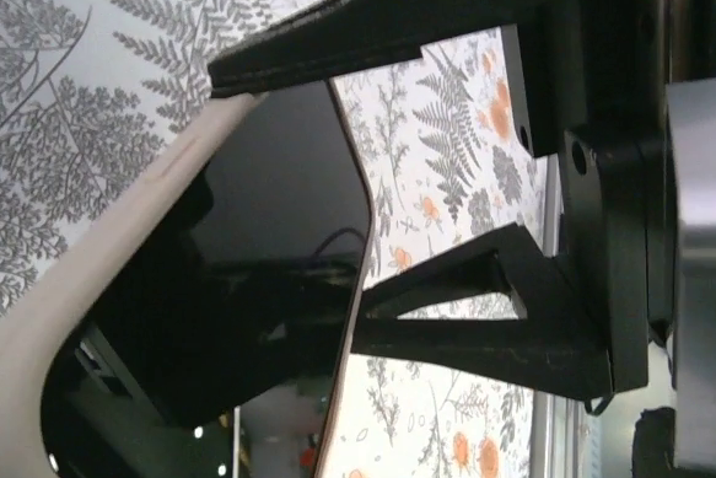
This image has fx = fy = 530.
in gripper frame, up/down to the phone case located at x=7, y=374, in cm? Up by 3.3 centimeters.
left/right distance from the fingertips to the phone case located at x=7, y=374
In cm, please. Left by 4.3 centimeters.
